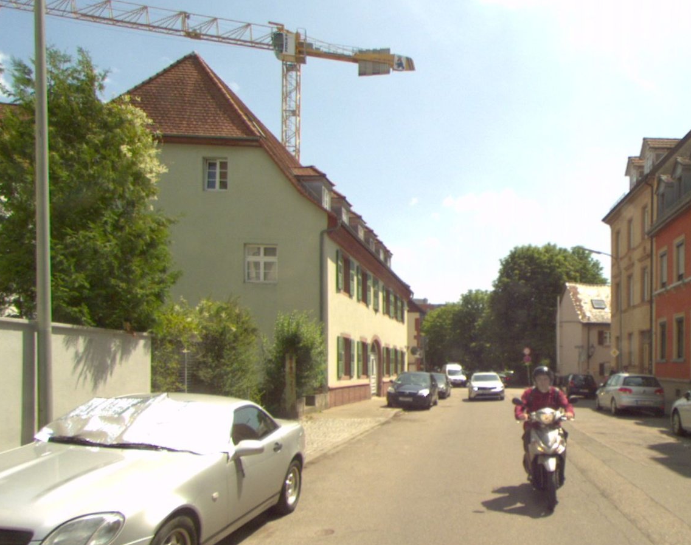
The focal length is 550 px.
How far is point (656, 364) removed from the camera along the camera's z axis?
24028 millimetres

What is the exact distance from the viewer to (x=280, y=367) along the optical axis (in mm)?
17188

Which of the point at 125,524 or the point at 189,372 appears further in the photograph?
the point at 189,372

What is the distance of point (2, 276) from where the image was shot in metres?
8.61

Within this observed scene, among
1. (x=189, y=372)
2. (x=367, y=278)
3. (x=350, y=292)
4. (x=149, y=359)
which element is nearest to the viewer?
(x=149, y=359)

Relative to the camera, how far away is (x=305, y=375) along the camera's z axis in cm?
1753

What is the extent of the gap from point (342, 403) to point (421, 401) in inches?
126

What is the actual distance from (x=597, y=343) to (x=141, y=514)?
45.7 m

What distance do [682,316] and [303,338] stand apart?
51.5ft

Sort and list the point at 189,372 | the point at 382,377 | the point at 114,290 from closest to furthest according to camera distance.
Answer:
the point at 114,290 → the point at 189,372 → the point at 382,377

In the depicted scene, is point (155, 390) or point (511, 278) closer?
point (155, 390)

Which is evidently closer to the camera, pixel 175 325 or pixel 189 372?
pixel 175 325

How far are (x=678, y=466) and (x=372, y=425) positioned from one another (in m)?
9.98

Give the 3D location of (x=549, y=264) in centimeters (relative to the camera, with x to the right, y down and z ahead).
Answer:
(2028, -104, 5315)

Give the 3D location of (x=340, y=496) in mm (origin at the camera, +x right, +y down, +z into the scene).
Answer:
(-59, 3021, 7363)

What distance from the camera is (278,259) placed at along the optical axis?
2164 centimetres

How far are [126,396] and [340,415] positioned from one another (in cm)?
1058

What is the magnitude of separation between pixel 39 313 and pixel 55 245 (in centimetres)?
166

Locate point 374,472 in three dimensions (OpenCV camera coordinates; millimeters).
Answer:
(478, 3293, 8936)

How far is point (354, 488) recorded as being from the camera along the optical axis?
7.71m

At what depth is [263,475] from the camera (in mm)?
5378

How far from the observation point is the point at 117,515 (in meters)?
3.81

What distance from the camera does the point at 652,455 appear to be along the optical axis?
363 inches
